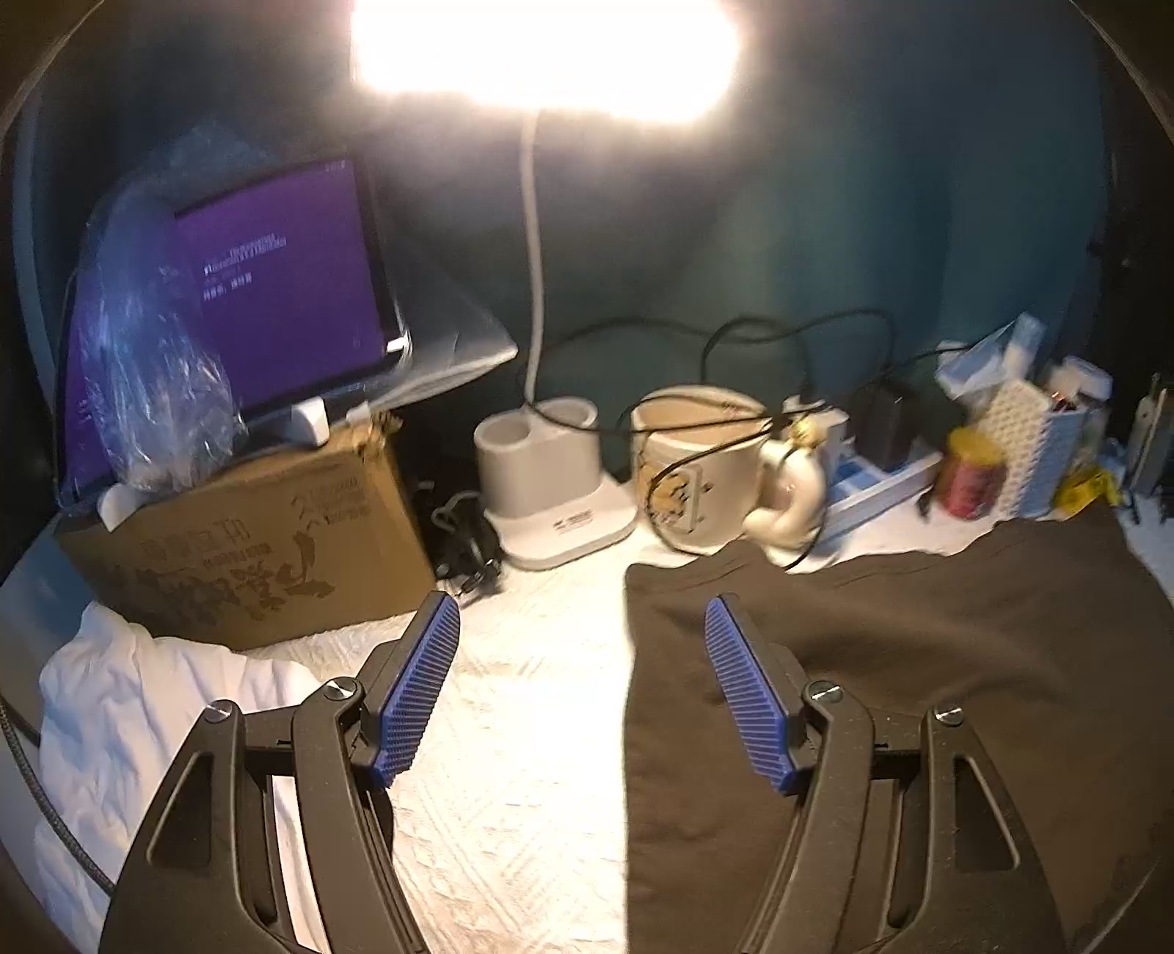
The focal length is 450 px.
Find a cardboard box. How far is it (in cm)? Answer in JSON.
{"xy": [291, 544], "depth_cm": 20.4}
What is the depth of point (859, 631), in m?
0.18
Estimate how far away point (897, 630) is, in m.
0.18
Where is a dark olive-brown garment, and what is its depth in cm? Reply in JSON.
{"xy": [939, 621], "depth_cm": 20.3}
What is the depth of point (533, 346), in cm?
28.8
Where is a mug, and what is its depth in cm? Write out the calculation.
Location: (703, 501)
Edge pixels: (632, 467), (759, 467)
Apparent size = 759 - 632 = 127 px
True size ≈ 8.4 cm
Depth = focal length * true size / apparent size = 450 * 8.4 / 127 = 29.8 cm
